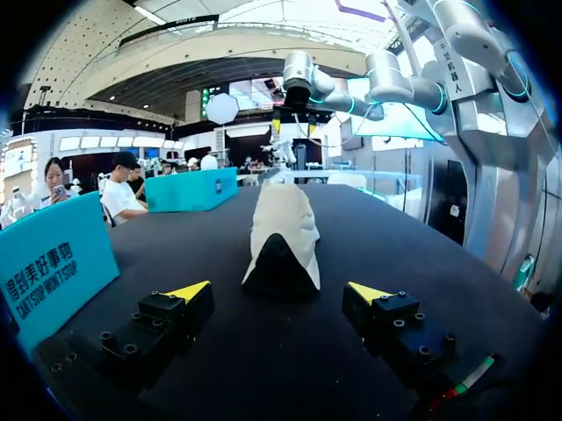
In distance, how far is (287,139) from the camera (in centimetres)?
329.5

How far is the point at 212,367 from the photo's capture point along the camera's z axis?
0.106 meters

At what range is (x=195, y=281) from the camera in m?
0.223

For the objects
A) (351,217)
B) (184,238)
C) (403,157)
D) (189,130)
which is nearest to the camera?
(184,238)

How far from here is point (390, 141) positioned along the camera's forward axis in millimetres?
3618

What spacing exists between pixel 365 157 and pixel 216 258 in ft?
18.722

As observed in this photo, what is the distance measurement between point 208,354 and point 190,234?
322 mm

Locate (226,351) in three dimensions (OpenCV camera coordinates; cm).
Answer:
(-4.5, 11.8, 12.4)

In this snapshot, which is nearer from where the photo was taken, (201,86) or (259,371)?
(259,371)

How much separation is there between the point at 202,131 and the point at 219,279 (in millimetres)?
7982

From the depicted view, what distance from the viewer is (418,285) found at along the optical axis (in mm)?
181

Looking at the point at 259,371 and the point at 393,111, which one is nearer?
the point at 259,371

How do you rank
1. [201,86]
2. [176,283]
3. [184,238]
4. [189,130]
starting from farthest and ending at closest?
[189,130], [201,86], [184,238], [176,283]

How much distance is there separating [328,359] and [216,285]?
0.535ft

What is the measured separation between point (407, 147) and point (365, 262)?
3.957 meters

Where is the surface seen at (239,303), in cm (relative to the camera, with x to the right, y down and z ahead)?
(-4.5, 10.0, 18.8)

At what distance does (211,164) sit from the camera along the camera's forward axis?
183.66 inches

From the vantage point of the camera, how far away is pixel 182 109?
20.845 ft

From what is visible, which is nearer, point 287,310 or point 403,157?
point 287,310

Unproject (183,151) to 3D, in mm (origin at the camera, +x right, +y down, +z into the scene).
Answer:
(-4020, -2685, 6777)

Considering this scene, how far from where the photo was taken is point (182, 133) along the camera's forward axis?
22.122ft

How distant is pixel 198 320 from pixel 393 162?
15.176 ft

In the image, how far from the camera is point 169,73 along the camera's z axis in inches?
156.55
